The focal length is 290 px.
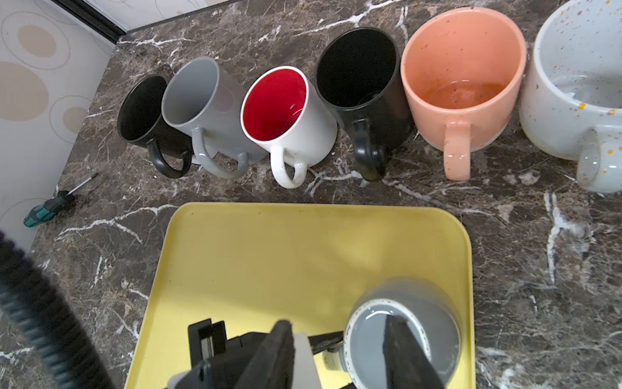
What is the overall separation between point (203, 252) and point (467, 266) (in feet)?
1.03

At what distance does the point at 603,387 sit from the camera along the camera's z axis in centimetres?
19.4

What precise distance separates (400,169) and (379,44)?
0.397 ft

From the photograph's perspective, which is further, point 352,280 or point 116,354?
point 116,354

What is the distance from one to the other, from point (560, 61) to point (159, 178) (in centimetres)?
53.4

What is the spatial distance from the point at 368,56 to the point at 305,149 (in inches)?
4.39

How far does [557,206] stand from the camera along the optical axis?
0.745 ft

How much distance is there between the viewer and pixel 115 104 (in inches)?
24.22

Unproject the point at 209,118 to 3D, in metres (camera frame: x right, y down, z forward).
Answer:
(-0.104, -0.076, 0.306)

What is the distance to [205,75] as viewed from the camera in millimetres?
338

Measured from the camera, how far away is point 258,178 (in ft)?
1.28

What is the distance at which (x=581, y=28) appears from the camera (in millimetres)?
187

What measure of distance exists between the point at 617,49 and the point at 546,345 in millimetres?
222

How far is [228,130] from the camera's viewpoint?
0.33 metres

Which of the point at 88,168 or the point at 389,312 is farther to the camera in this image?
the point at 88,168

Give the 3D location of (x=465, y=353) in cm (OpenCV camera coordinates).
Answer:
(12.7, 12.0, 23.3)

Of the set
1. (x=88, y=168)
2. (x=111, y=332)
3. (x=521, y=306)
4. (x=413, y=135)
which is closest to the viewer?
(x=521, y=306)

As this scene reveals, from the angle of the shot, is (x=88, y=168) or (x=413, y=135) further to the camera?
(x=88, y=168)

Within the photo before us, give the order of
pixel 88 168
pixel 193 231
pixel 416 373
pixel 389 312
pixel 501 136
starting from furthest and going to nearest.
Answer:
1. pixel 88 168
2. pixel 193 231
3. pixel 501 136
4. pixel 389 312
5. pixel 416 373

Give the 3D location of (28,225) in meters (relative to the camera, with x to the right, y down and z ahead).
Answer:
(-0.511, 0.049, 0.586)

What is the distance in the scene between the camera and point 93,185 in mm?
567

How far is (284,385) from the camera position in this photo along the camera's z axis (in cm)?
8.6

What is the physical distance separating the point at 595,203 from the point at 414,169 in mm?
150
